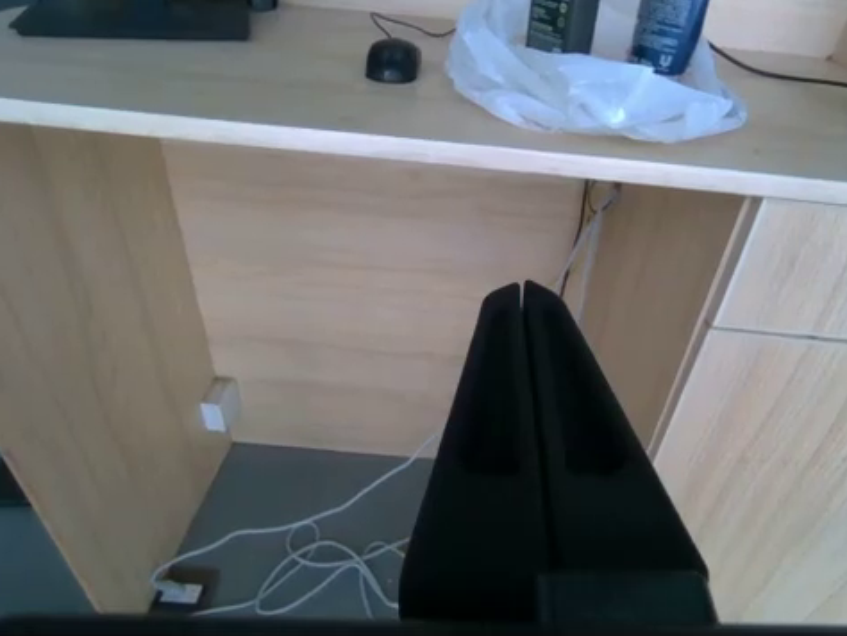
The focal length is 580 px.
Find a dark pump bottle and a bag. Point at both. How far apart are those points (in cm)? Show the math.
Dark pump bottle: at (669, 29), depth ≈ 51.1 cm
Bag: at (554, 92), depth ≈ 40.9 cm
Difference across the image ≈ 15.5 cm
Depth difference = 51.1 − 40.9 = 10.2 cm
Distance = √(difference across the image² + depth difference²) = √(15.5² + 10.2²) = 18.6 cm
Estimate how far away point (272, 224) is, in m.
0.922
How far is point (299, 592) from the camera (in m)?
1.004
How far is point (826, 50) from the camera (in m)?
0.771
